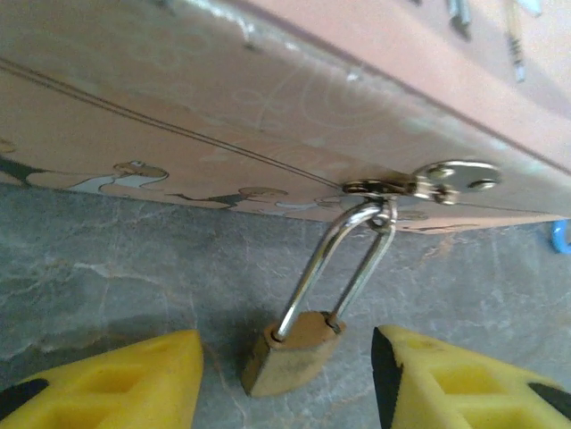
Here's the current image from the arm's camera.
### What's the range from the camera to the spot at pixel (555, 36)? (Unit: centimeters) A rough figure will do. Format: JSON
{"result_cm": 9}

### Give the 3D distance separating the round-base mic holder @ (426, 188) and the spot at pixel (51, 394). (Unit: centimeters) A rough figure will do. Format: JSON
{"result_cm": null}

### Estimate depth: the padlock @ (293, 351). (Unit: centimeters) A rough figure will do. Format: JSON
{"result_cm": 10}

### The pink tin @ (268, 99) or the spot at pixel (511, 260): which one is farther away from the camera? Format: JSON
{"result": "spot at pixel (511, 260)"}

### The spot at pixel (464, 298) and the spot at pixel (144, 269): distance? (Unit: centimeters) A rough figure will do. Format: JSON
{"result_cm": 18}

